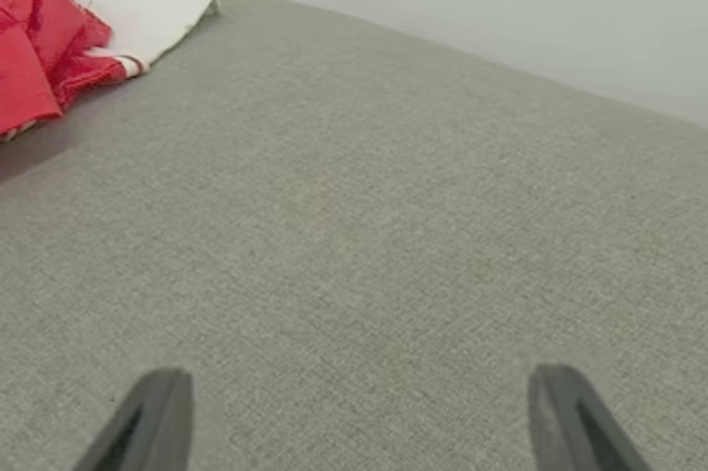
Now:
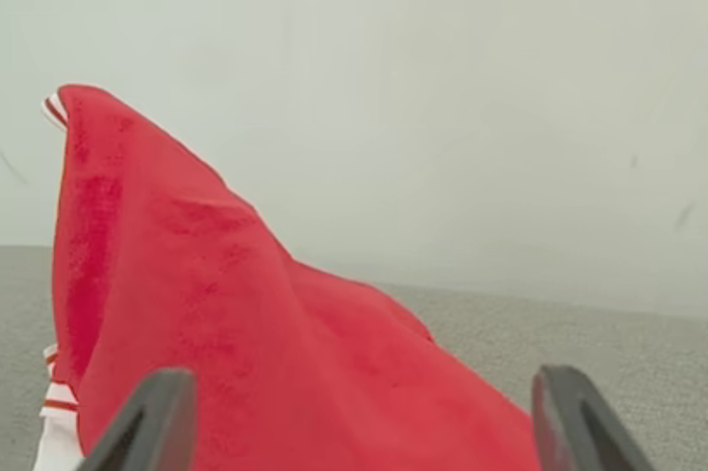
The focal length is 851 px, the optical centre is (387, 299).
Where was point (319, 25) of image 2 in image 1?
out of view
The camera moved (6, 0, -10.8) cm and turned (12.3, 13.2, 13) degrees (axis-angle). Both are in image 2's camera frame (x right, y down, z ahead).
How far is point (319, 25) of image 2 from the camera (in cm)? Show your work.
Match in image 1: out of view, so can't triangulate
Depth by eye ≈ 56.3 cm
